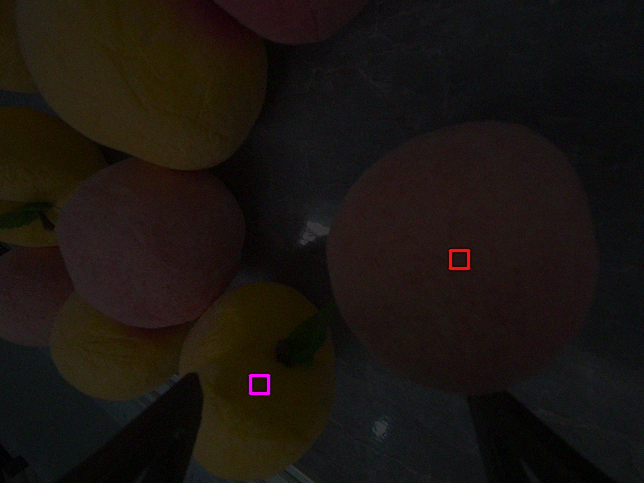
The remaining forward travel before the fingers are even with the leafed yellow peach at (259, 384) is 0.009 metres.
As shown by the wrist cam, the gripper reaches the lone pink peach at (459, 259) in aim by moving up.
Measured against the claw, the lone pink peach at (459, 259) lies right.
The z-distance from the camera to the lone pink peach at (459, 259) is 0.062 metres.
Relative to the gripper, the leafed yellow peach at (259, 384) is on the left.
